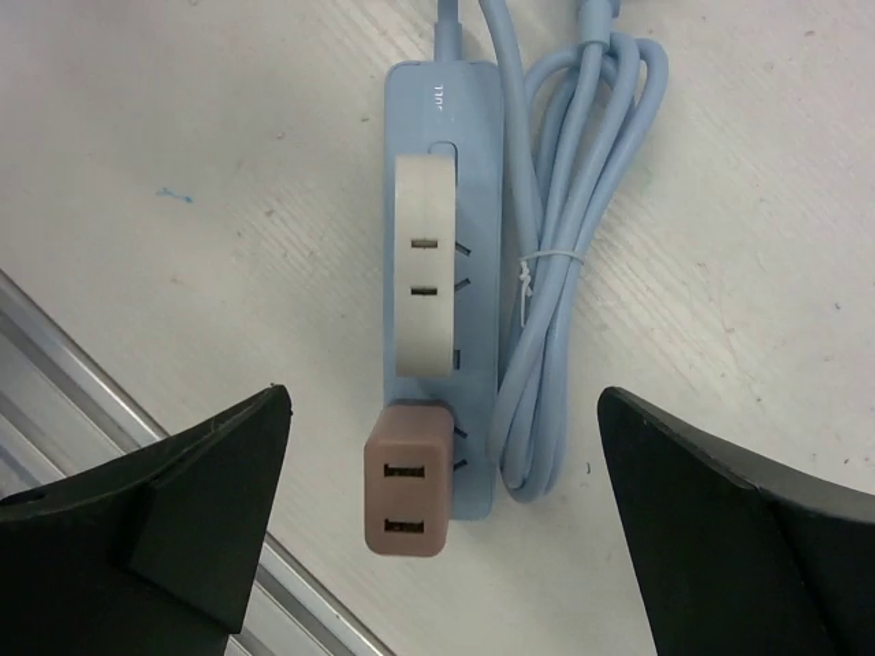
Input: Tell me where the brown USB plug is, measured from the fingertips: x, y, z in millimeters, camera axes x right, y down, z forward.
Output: (-11, 16, 13)
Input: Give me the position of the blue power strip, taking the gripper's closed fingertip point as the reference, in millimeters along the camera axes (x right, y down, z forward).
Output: (0, -102, 45)
